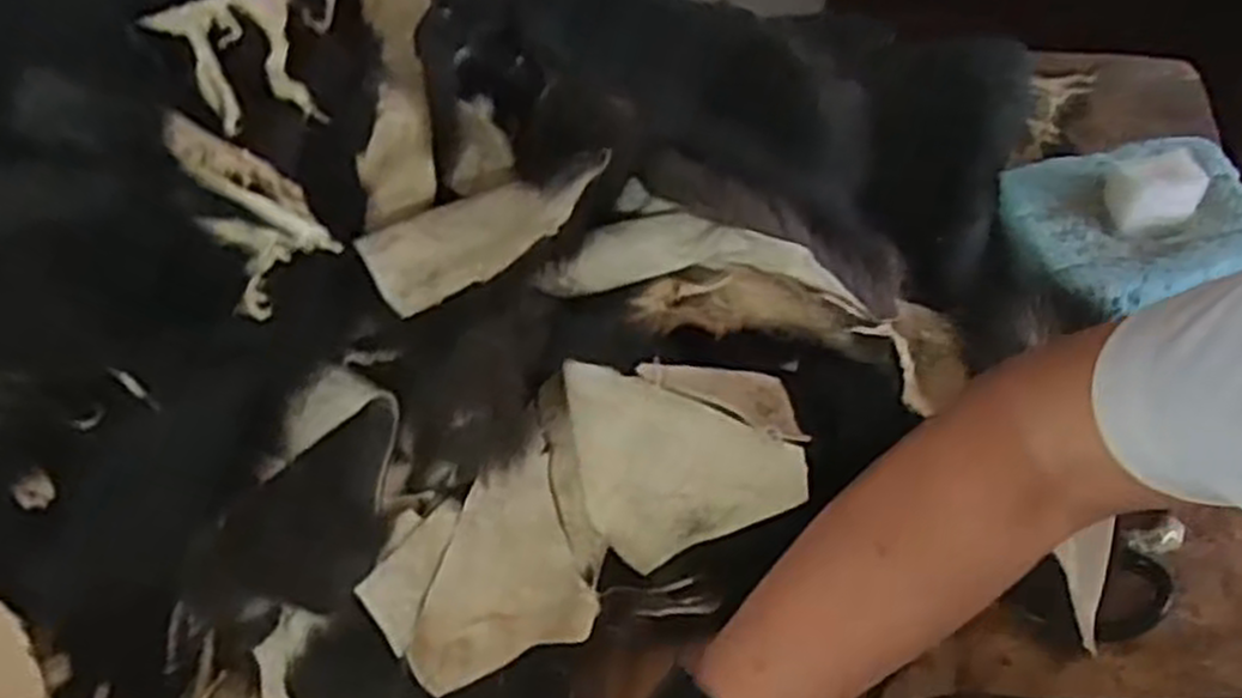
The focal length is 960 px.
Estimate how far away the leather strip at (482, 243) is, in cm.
44.0
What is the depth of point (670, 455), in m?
0.450
